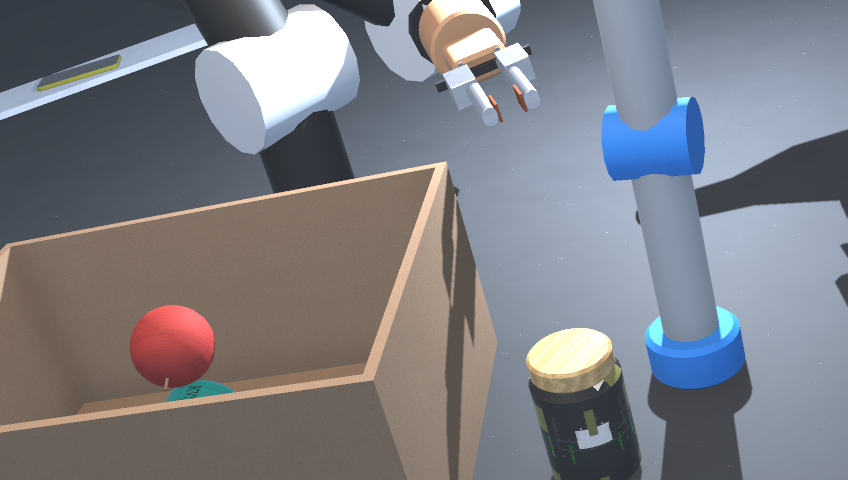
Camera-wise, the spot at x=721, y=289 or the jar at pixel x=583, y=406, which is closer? the jar at pixel x=583, y=406
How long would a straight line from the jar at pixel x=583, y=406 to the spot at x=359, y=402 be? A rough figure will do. 161 millimetres
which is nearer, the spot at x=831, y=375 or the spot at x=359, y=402 the spot at x=359, y=402
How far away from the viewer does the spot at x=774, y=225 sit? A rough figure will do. 1044 millimetres
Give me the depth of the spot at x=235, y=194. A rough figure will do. 1474 millimetres
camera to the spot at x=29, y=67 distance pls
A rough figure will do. 2470 millimetres
